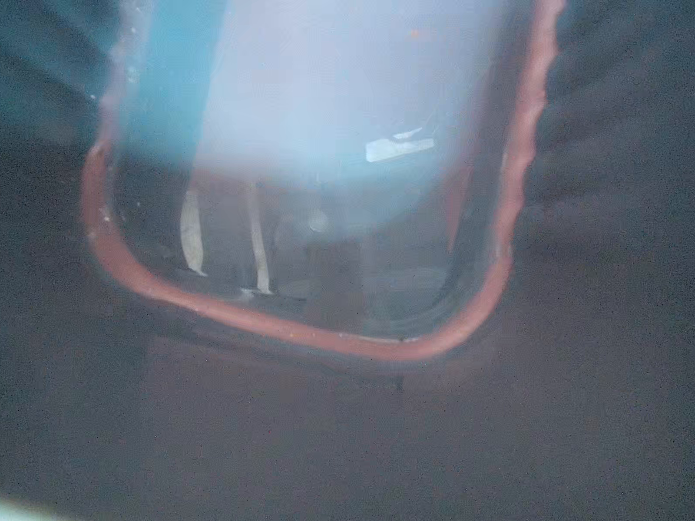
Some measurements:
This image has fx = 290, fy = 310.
I want to know how far the spot at pixel (446, 400) is from the camera.

6.6 centimeters

What is the depth value of the spot at pixel (47, 91)?

7.4 centimeters

At what distance from the camera does the spot at pixel (7, 52) appear?

6.5 centimeters

Checking: how far is the spot at pixel (442, 496) from my camera right now?

4.7 centimeters

Length of the straight line joining the spot at pixel (289, 274) and the spot at pixel (442, 496)?

6.6 centimeters

From where this photo was taken, how far away is the spot at pixel (283, 281)?

9.6 centimeters

Determine whether the spot at pixel (289, 274) is positioned at a distance of less than 18 centimeters from the camera. Write 1 for yes and 0 for no.

1

How far is the spot at pixel (391, 292) from where the picture was taken?

9.6 centimeters

